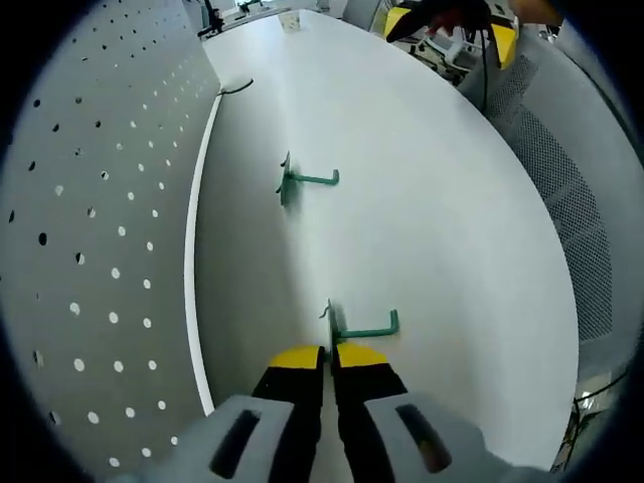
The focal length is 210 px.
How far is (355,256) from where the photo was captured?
5.51 inches

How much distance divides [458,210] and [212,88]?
360mm

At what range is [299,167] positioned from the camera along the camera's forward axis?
172 mm

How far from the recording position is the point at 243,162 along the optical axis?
0.18 metres

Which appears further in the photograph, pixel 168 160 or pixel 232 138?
pixel 232 138

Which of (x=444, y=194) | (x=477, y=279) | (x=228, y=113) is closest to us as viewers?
(x=477, y=279)

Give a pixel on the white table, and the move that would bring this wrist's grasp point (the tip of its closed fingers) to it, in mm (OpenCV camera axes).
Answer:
(433, 201), offset (86, -84, 23)

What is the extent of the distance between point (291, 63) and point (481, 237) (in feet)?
1.26

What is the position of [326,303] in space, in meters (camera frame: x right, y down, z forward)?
(0.001, 0.036, 0.131)

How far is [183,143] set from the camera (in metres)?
0.16

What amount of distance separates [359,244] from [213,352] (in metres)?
0.13

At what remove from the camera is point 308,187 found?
16.3 cm

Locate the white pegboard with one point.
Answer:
(91,231)

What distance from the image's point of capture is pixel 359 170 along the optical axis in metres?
0.16

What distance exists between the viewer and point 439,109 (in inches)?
7.38

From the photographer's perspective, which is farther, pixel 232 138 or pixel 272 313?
pixel 232 138

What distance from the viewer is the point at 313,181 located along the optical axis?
0.535 feet

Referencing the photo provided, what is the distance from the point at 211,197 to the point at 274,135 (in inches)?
3.47

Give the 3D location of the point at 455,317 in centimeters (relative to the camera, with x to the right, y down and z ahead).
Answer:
(8.7, 4.8, 11.7)
